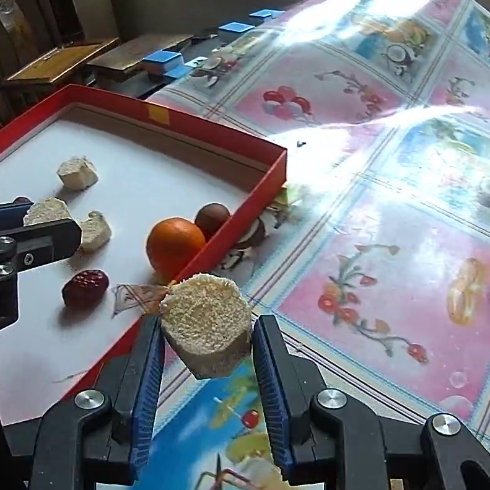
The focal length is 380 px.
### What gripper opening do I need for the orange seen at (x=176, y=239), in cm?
3.4

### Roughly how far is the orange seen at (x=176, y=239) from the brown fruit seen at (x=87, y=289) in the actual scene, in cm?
6.1

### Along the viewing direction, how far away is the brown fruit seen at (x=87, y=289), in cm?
21.4

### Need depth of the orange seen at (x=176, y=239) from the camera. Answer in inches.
8.3

